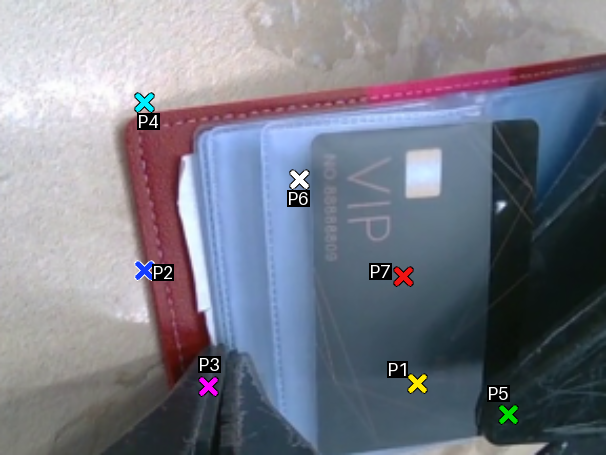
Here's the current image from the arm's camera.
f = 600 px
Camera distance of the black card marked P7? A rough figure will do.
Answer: 15 cm.
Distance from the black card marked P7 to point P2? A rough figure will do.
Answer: 6 cm.
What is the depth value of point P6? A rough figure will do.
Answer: 14 cm.
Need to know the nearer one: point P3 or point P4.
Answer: Point P3.
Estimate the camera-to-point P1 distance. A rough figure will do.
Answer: 16 cm.
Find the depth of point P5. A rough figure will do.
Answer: 13 cm.
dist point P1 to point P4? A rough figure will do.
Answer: 10 cm.
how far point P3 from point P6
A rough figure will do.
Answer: 5 cm.
